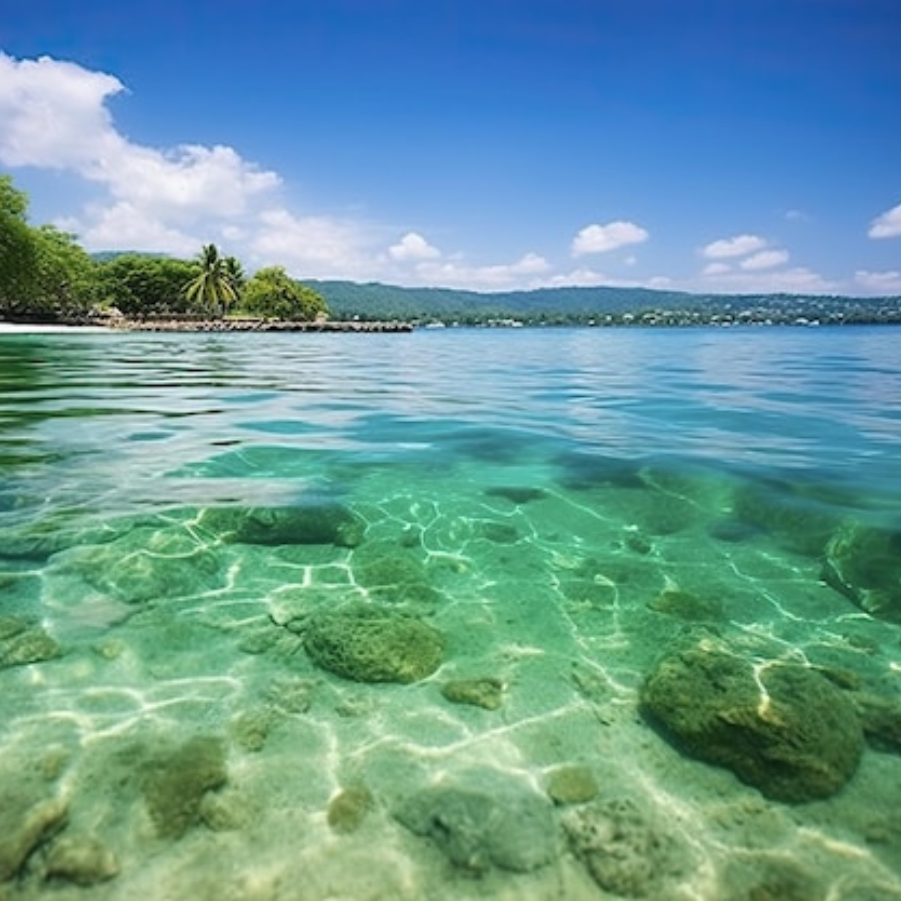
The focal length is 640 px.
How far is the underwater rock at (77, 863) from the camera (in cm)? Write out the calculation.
Endpoints: (45, 863), (118, 863)
True span ~ 33.4 cm
Apparent span = 118 - 45 = 73 px
Distance from the camera = focal length * true span / apparent span = 640 * 33.4 / 73 = 292.8 cm
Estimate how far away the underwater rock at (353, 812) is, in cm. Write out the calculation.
Endpoints: (350, 785), (350, 832)
True span ~ 24.6 cm
Apparent span = 832 - 785 = 47 px
Distance from the camera = focal length * true span / apparent span = 640 * 24.6 / 47 = 335.0 cm
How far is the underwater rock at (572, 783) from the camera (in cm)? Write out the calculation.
Endpoints: (545, 786), (599, 786)
True span ~ 30.2 cm
Apparent span = 599 - 545 = 54 px
Distance from the camera = focal length * true span / apparent span = 640 * 30.2 / 54 = 357.9 cm
